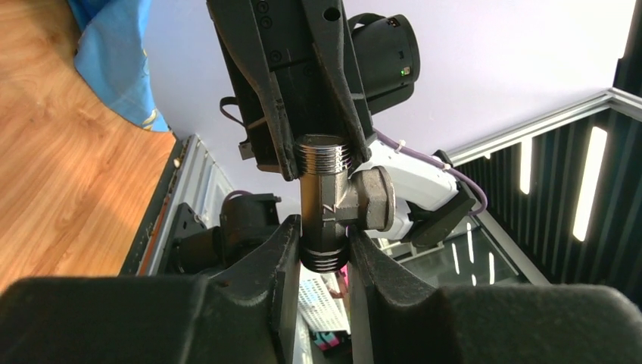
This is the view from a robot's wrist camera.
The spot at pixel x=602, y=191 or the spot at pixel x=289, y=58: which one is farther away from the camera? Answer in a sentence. When the spot at pixel x=602, y=191 and the spot at pixel x=289, y=58 are compared by camera distance, the farther is the spot at pixel x=602, y=191.
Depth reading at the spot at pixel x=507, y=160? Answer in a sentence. The distance from the camera to the spot at pixel x=507, y=160 is 379 centimetres.
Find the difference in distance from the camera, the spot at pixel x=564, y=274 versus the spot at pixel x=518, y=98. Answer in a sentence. Along the depth axis, the spot at pixel x=564, y=274 lies beyond the spot at pixel x=518, y=98 by 278 centimetres.
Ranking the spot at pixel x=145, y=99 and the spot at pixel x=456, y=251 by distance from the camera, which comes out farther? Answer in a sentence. Comparing how far the spot at pixel x=145, y=99 and the spot at pixel x=456, y=251 are from the camera, the farther is the spot at pixel x=456, y=251.
